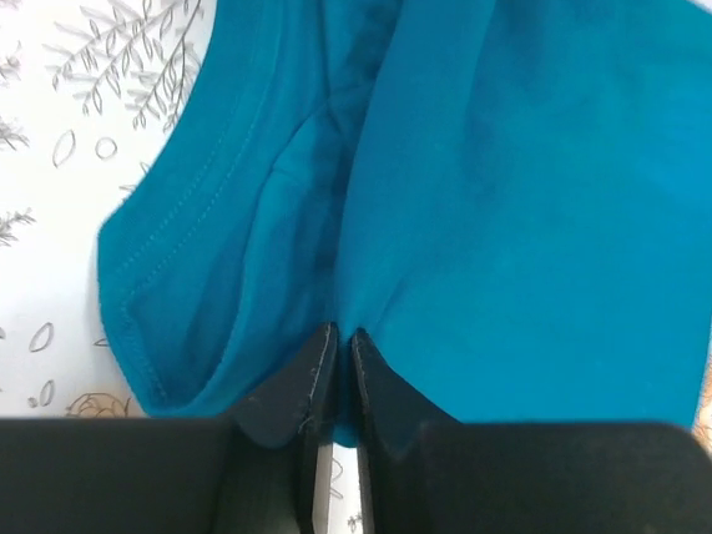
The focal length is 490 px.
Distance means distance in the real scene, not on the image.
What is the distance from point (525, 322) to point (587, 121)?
91mm

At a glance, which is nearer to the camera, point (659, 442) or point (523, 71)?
point (659, 442)

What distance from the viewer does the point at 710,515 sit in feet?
0.097

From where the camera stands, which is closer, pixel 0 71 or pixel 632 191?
pixel 0 71

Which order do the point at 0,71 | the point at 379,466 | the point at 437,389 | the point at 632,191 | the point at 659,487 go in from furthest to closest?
the point at 632,191, the point at 437,389, the point at 0,71, the point at 379,466, the point at 659,487

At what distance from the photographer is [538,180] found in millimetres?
201

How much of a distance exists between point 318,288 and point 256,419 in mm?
89

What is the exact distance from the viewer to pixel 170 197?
0.501 ft

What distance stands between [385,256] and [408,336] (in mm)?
34

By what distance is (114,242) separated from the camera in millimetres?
146

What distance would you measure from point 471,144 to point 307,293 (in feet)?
0.292

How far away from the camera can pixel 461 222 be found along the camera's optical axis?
0.190 meters

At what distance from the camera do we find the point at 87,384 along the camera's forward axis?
0.143 metres

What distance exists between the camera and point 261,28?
0.531 feet

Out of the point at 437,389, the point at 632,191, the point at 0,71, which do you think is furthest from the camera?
the point at 632,191

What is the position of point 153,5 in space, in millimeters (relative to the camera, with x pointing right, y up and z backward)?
(-64, 82, -153)

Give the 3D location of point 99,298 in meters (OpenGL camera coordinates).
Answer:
(-0.077, -0.009, -0.143)

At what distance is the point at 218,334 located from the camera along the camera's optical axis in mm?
155

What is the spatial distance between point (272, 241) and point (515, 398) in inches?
4.47

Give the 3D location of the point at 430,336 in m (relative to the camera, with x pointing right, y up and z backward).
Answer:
(0.028, -0.026, -0.181)

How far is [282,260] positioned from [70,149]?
0.234ft

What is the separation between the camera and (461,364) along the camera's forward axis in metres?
0.185

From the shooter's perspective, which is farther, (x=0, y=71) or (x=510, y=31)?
(x=510, y=31)
